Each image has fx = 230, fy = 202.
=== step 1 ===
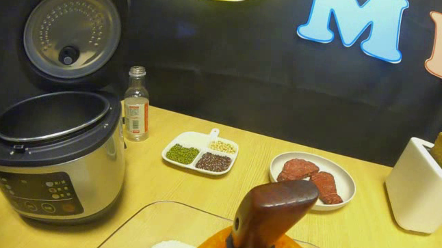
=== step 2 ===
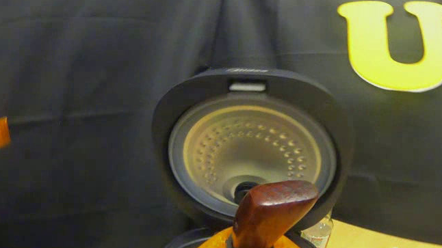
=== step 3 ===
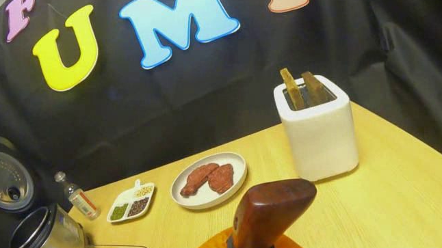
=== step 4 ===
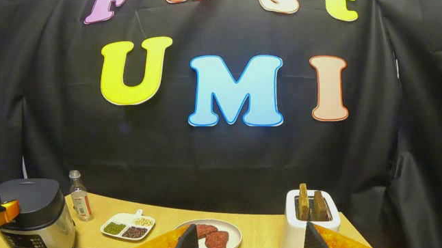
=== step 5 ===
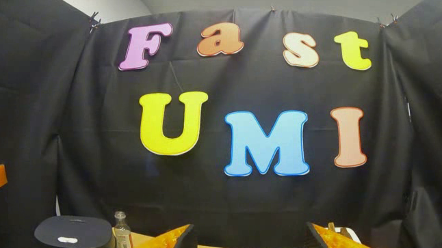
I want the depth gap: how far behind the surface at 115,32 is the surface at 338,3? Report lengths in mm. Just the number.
712
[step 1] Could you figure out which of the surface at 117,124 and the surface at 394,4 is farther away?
surface at 394,4
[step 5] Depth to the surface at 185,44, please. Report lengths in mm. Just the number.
1135
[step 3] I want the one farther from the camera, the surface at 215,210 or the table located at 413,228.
surface at 215,210
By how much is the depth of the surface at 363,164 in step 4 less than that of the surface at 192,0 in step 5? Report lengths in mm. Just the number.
1630
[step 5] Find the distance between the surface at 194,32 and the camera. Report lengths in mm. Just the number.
1155
